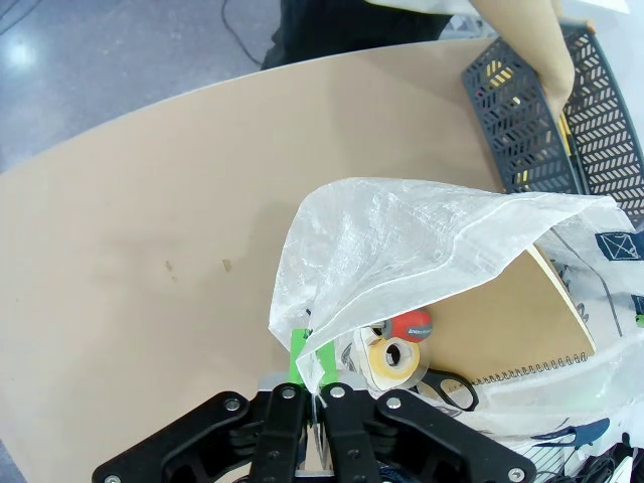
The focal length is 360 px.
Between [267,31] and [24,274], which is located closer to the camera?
[24,274]

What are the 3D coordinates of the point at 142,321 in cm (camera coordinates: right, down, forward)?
(-19.1, 6.2, 33.6)

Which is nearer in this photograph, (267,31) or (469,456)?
(469,456)

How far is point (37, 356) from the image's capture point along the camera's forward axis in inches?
11.80

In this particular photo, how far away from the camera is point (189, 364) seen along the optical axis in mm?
346

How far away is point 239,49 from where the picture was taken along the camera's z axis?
1.182 meters

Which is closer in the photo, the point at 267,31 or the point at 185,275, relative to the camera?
the point at 185,275

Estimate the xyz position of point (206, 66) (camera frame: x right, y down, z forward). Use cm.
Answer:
(-44.9, -71.1, 115.4)

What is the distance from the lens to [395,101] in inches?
16.51

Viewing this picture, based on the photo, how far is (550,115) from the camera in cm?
32.7

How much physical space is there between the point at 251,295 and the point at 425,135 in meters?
0.286

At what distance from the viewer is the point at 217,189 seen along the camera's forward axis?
36.1 cm

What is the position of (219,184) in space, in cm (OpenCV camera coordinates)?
(-11.4, -7.9, 36.2)

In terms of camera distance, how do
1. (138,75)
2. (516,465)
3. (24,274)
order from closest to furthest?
(516,465) → (24,274) → (138,75)

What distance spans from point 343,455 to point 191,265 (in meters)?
0.310

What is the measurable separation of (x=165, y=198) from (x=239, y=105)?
0.430ft

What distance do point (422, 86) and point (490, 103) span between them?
0.094 metres

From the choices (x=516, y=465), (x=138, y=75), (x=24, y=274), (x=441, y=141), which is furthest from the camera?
(x=138, y=75)

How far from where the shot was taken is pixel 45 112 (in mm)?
988

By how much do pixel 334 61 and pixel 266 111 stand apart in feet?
0.364

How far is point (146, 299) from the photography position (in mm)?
338

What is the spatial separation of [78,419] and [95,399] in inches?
1.40

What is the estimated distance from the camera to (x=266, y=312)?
14.52 inches
